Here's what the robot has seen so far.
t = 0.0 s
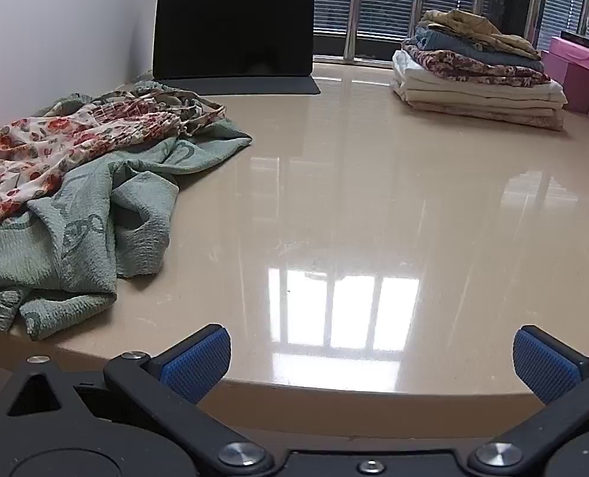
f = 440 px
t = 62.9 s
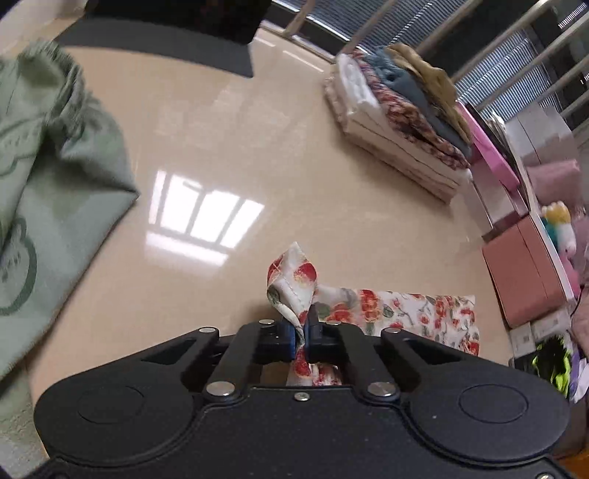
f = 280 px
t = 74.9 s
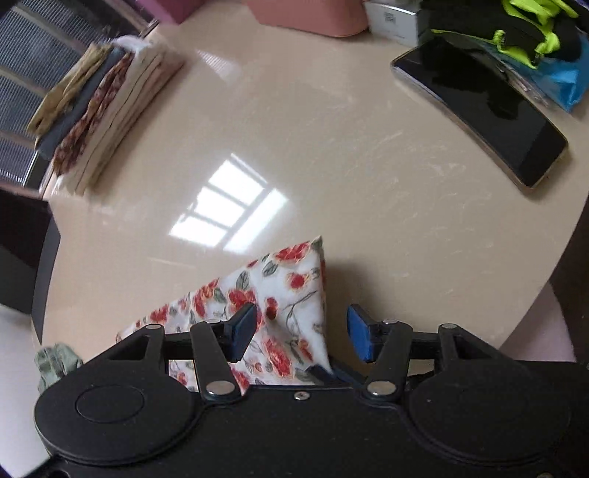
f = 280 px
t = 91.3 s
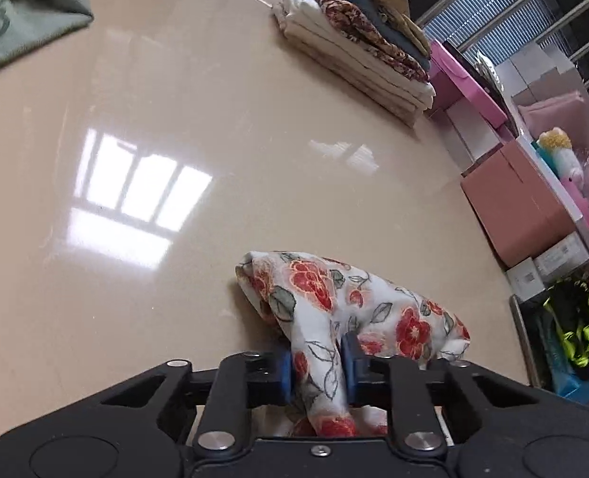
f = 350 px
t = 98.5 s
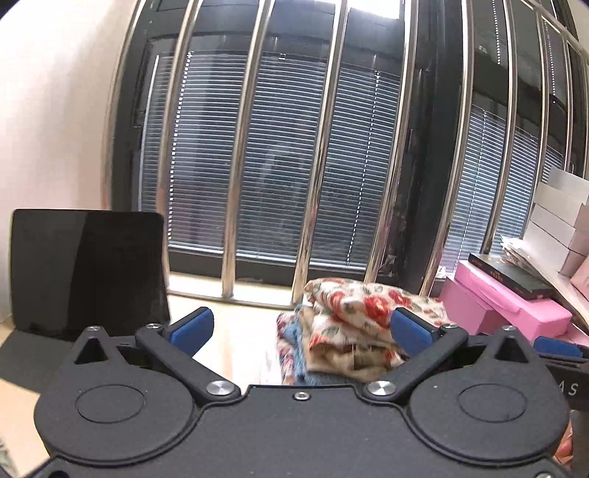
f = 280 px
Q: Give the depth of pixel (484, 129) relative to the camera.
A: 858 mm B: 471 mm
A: B
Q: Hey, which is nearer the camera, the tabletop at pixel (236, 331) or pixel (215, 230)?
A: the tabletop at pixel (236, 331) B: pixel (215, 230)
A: A
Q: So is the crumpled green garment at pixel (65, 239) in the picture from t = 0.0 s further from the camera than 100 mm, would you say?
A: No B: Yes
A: B
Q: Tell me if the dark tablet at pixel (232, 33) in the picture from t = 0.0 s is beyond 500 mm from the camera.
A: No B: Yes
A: B
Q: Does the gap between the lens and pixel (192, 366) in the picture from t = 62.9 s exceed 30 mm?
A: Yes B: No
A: A
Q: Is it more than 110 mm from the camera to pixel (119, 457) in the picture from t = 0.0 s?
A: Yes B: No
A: B
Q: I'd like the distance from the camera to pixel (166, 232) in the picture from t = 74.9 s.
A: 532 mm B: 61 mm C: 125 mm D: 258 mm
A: D
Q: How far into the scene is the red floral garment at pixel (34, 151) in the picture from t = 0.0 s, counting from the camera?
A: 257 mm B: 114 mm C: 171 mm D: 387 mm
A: D
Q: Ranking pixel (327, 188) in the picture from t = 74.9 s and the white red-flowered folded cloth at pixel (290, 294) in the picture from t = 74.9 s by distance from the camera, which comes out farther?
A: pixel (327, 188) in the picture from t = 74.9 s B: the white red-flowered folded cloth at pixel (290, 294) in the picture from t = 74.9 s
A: A
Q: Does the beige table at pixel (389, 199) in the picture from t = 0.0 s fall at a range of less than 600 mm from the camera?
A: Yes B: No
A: A
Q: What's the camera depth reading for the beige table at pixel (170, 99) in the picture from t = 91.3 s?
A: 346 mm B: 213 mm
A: B
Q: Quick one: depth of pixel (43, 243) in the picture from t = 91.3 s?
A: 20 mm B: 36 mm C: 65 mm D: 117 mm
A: D
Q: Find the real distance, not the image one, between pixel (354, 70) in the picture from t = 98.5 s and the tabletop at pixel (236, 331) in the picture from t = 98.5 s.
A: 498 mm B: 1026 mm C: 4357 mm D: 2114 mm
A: A
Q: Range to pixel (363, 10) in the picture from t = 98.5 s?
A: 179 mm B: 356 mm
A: B
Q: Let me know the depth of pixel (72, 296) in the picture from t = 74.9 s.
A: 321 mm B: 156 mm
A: A
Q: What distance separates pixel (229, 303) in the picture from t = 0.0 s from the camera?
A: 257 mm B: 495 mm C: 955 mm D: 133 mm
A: A
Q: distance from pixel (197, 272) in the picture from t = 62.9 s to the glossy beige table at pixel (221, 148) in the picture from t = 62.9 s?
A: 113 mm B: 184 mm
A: A
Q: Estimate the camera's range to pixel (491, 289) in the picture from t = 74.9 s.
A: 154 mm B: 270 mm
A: A
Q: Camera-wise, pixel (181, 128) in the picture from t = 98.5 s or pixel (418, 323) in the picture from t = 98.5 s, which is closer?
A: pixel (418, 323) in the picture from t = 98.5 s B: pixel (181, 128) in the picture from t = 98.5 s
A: A
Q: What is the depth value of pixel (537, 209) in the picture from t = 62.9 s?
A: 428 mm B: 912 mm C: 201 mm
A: A
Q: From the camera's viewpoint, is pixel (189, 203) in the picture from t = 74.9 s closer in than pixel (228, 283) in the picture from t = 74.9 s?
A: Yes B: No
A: B
